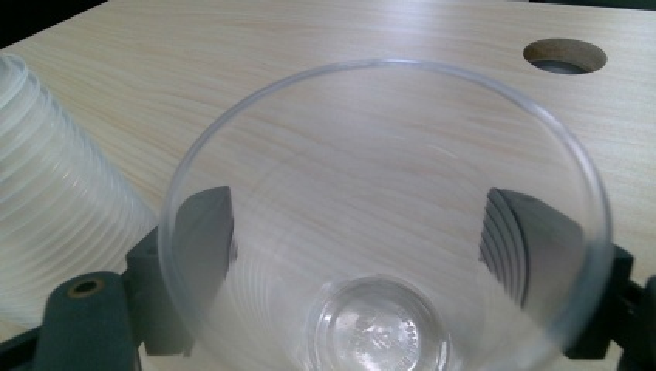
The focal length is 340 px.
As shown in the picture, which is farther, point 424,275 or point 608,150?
point 608,150

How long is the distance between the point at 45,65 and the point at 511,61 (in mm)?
433

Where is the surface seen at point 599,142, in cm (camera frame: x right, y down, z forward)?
(14.3, -2.2, 17.5)

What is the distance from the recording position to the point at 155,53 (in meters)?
0.323

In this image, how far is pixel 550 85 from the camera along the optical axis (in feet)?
0.698

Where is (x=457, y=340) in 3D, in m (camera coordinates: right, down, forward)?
(0.038, 0.046, 0.099)

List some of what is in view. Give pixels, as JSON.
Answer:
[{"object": "single clear cup", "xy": [379, 325]}]

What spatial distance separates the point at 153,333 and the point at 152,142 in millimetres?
186

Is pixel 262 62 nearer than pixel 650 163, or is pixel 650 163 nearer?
pixel 650 163

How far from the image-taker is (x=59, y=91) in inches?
11.66

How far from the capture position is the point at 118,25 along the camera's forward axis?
39.0 centimetres

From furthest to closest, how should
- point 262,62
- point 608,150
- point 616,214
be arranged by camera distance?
point 262,62
point 608,150
point 616,214

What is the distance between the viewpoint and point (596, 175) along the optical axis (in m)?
0.155

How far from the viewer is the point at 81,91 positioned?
0.952 ft

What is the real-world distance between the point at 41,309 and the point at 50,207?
1.79 inches

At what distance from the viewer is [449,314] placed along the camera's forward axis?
0.108 metres

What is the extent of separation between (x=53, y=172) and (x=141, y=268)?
7.3cm

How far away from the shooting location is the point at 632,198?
0.151 metres
